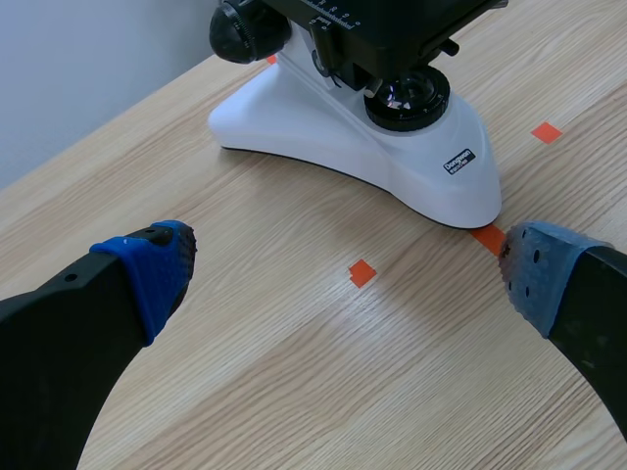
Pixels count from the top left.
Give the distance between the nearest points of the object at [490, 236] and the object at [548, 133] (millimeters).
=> 100 mm
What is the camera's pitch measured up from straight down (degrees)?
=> 33°
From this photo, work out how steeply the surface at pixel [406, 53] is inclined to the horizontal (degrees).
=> 88°
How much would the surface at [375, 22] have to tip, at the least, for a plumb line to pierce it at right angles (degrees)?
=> 6°
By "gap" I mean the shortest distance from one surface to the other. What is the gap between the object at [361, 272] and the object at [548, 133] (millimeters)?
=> 194 mm
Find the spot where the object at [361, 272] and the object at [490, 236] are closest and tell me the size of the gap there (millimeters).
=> 85 mm
